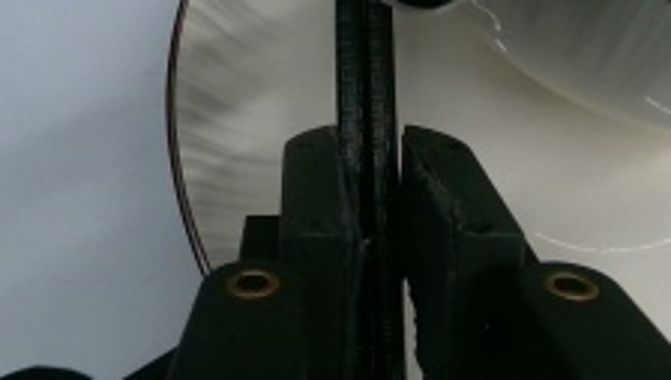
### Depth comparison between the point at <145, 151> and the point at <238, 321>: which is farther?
point at <145, 151>

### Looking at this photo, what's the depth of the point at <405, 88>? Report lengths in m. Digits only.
0.145

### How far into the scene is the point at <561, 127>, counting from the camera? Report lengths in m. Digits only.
0.141

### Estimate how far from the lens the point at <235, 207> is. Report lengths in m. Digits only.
0.121

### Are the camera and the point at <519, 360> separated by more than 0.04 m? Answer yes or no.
yes

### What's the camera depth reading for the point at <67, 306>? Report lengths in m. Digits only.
0.141

